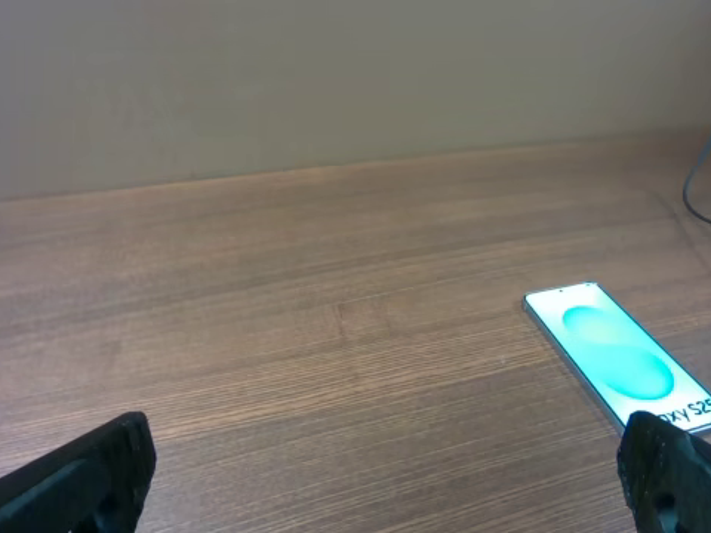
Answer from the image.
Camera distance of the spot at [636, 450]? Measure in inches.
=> 3.4in
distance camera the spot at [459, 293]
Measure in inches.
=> 15.6in
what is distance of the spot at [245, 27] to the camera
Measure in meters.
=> 0.521m
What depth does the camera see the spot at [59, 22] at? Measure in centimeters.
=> 48.6cm
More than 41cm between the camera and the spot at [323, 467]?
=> No
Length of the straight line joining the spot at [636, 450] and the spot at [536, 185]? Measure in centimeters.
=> 51.7cm
